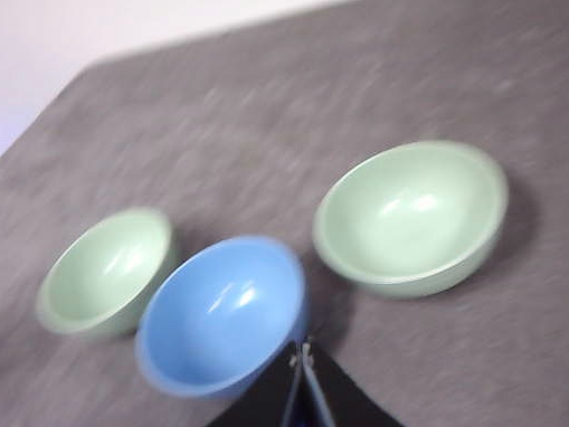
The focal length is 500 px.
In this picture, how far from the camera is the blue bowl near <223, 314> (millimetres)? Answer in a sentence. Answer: It's about 436 mm away.
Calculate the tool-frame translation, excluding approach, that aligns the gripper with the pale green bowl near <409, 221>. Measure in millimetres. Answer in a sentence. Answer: It's 91 mm to the right and 54 mm down.
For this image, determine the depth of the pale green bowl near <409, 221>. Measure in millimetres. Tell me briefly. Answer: 426 mm, roughly.
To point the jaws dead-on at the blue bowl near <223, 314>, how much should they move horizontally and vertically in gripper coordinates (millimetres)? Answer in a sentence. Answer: The sideways and vertical offset from the gripper's axis to the blue bowl near <223, 314> is 68 mm to the left and 132 mm down.
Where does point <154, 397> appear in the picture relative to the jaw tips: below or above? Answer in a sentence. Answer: In the picture, point <154, 397> is below the jaw tips.
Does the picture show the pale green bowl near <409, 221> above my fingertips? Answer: Yes.
